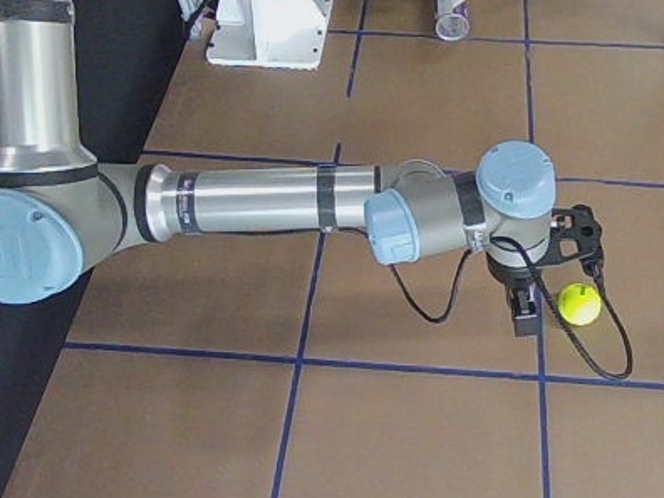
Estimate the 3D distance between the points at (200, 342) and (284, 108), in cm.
53.3
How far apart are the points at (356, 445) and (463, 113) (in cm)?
70.5
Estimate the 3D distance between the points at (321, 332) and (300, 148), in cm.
40.4
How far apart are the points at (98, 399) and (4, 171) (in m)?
0.57
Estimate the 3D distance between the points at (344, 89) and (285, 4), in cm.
23.3
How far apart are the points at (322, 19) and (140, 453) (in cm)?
98.1
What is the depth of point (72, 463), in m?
0.93
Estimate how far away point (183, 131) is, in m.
1.30
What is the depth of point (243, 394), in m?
0.99
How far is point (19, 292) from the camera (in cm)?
57.9
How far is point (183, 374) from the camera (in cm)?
100.7
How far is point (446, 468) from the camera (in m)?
0.93
